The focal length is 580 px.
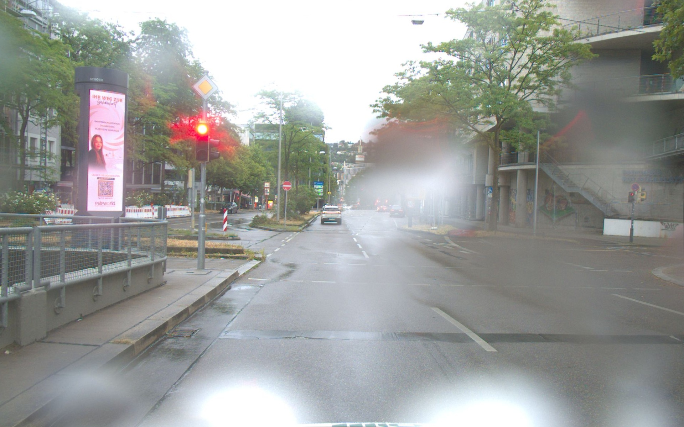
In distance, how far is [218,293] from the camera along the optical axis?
10.2m

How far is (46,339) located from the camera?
5.94 meters

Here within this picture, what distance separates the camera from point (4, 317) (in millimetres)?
5283

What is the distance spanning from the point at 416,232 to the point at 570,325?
30792 millimetres

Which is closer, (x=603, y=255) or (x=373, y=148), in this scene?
(x=603, y=255)

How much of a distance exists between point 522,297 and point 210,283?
5.73 m

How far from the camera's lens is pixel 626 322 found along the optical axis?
8.28 metres

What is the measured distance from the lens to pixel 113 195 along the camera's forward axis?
54.9ft

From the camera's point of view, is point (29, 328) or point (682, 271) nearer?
point (29, 328)

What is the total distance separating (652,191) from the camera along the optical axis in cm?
3849

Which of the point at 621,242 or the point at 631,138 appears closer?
the point at 621,242

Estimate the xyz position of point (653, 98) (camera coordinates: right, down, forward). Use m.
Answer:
(19.86, -6.89, 37.31)

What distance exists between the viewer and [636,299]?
1068 cm

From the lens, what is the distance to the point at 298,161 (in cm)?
5856

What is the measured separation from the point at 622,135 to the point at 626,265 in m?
36.4

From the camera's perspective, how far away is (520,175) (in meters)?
46.2

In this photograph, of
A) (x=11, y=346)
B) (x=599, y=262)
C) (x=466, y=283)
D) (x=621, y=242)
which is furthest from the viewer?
(x=621, y=242)

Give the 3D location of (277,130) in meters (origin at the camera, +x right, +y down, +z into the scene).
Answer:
(-6.06, -6.56, 49.65)

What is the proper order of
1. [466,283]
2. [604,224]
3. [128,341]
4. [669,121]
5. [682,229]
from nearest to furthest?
[128,341] < [466,283] < [682,229] < [604,224] < [669,121]

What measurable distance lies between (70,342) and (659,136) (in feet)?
150

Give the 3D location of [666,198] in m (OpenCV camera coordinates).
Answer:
(21.11, -0.77, 38.05)

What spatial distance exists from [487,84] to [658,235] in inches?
612

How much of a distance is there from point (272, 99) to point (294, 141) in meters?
11.1
